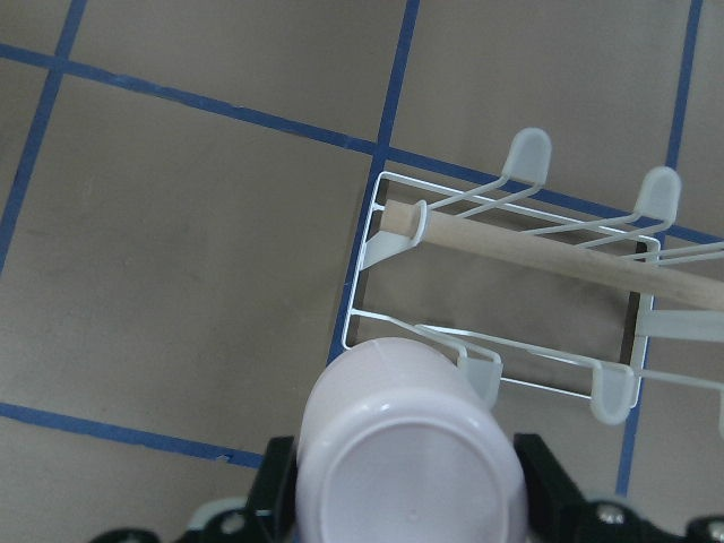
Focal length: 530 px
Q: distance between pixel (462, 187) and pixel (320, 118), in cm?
about 11.8 centimetres
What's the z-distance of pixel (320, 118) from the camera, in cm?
about 39.1 centimetres
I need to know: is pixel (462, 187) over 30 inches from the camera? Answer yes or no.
no
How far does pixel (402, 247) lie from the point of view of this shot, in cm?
about 24.3 centimetres
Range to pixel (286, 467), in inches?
about 5.3 inches
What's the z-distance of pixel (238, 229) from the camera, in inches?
about 14.8 inches
